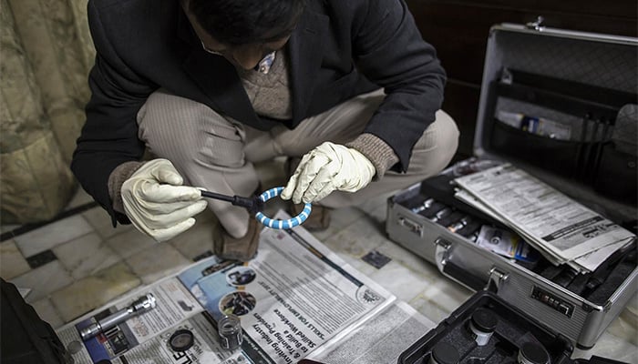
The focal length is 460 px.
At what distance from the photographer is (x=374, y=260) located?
98cm

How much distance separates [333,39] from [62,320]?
714mm

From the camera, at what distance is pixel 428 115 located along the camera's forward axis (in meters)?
0.83

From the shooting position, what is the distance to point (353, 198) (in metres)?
1.02

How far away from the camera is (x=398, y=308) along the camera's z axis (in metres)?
0.83

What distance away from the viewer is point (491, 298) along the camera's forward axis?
737mm

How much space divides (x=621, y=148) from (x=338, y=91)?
0.59 meters

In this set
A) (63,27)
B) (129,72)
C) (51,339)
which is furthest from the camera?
(63,27)

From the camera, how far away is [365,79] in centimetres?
96

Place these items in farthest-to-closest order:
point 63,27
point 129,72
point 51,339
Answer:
1. point 63,27
2. point 129,72
3. point 51,339

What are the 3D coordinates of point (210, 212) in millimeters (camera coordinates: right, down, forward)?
(-271, 77, 1145)

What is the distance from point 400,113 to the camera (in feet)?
2.60

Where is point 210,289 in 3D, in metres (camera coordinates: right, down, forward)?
(-0.21, 0.21, 0.88)

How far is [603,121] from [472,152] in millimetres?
320

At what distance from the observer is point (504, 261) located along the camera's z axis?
2.65ft

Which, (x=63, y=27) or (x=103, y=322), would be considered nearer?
(x=103, y=322)

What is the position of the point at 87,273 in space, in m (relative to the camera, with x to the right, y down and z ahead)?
(-0.49, 0.19, 0.96)

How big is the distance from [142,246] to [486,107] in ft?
2.92

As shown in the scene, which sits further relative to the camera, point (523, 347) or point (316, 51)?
point (316, 51)

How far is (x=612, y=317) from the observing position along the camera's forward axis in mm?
779

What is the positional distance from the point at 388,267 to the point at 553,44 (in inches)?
24.2

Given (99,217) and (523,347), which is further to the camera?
(99,217)

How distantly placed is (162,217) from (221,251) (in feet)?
0.96
